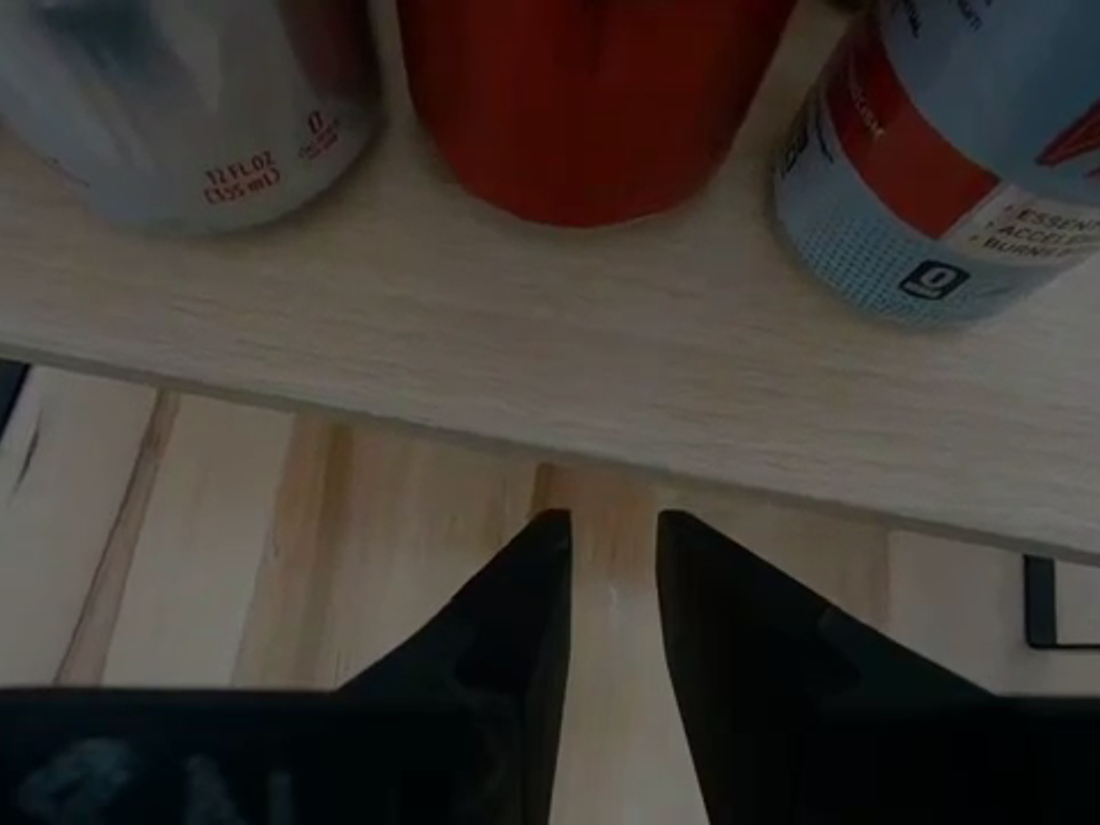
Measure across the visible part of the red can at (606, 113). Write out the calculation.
True span ~ 5.5 cm
Opposite edges: (418, 113), (743, 113)
Span in the image = 743 - 418 = 325 px
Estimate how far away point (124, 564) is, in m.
0.260
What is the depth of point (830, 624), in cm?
7.0
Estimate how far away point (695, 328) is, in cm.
14.5
